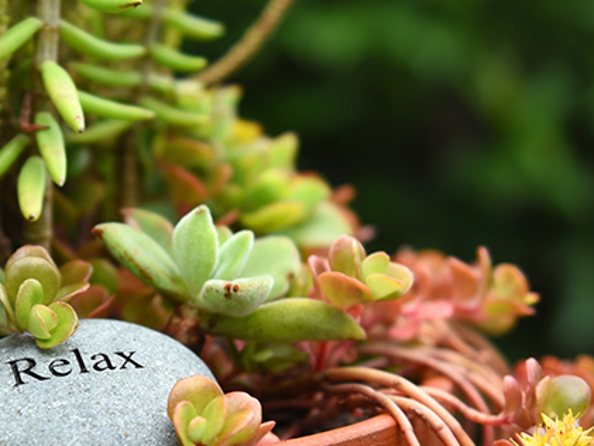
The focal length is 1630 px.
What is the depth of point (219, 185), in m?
0.58
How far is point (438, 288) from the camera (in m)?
0.58
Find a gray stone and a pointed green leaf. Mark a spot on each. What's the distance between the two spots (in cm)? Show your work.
Gray stone: at (58, 397), depth ≈ 47.2 cm
Pointed green leaf: at (291, 322), depth ≈ 50.2 cm
Gap in the image plane ≈ 7.4 cm
Depth gap = 50.2 − 47.2 = 3.0 cm
Total distance = √(gap in the image plane² + depth gap²) = √(7.4² + 3.0²) = 8.0 cm
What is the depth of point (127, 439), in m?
0.47
